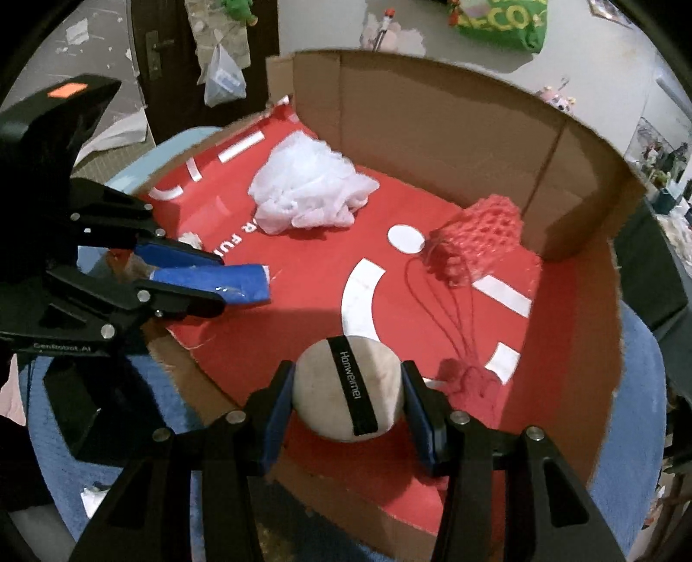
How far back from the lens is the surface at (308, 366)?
0.118 meters

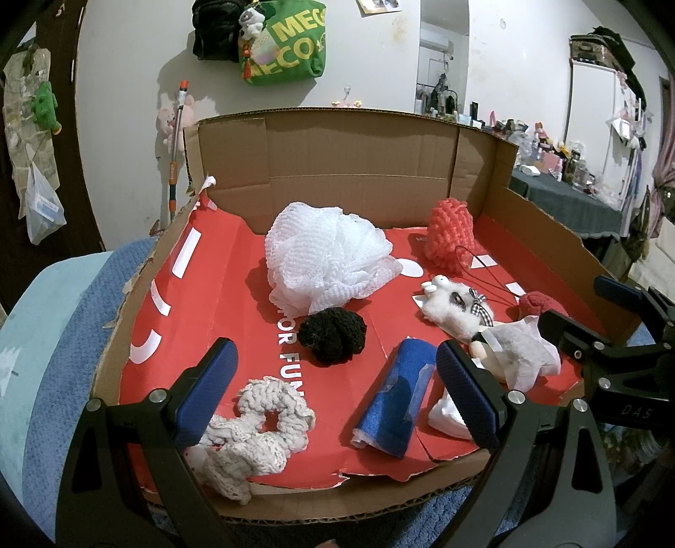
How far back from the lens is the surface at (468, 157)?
0.264 meters

